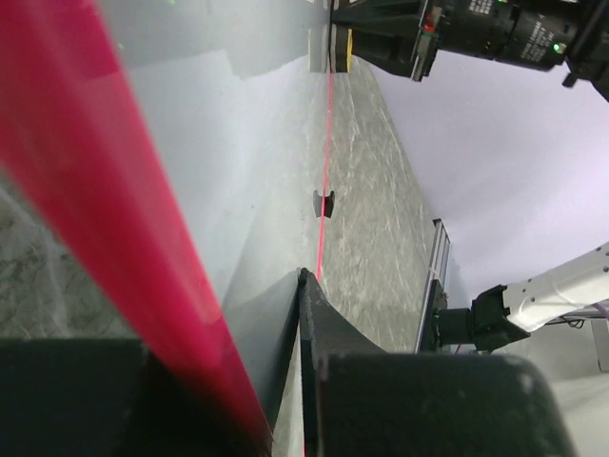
The z-distance from the camera to the point at 361,344 is 7.7 cm.
The distance from the point at 361,344 to the point at 353,247 is 41.3 cm.
Ranking the point at 353,247 and the point at 422,164 by depth, the farther comes out as the point at 422,164.
Compared with the point at 15,281, the point at 347,167 is farther from the lens by 33.6 cm.
Looking at the point at 548,255 and the point at 503,82, the one further back is the point at 548,255.
